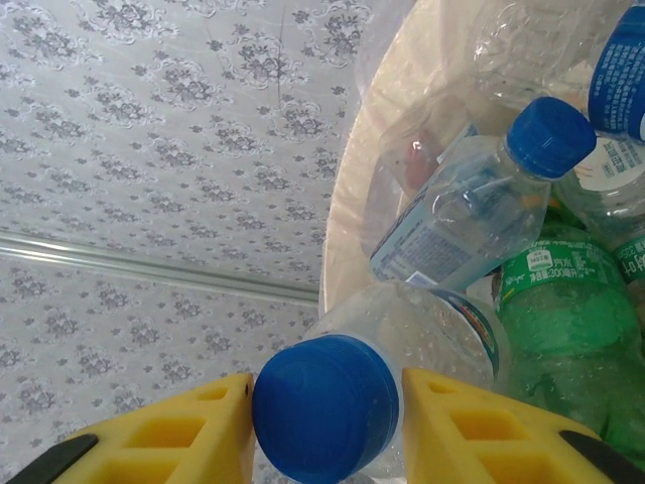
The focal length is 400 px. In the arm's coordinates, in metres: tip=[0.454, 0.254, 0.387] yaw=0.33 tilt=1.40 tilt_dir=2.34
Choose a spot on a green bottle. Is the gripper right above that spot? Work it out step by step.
Green bottle: pixel (565, 310)
Spot straight below the gripper: (328, 391)
Offset right in the image ≈ -0.019 m (as if seen from straight overhead; perspective puts the point's pixel right of the landing spot)
Offset up in the image ≈ 0.055 m
Image right, in the arm's axes = (cos(yaw), sin(yaw)) = (cos(0.33), sin(0.33)) = (0.946, 0.324)
Image up, in the arm's axes = (-sin(yaw), cos(yaw)) = (-0.324, 0.946)
Move = offset right * image right + offset up * image up = -0.019 * (0.946, 0.324) + 0.055 * (-0.324, 0.946) = (-0.036, 0.046) m
Goal = tip + move = (0.454, 0.254) + (-0.036, 0.046) = (0.418, 0.300) m
Distance to move = sqrt((-0.036)^2 + 0.046^2) = 0.058 m
Lined up (within 0.02 m)? 0.058 >= 0.02, so no
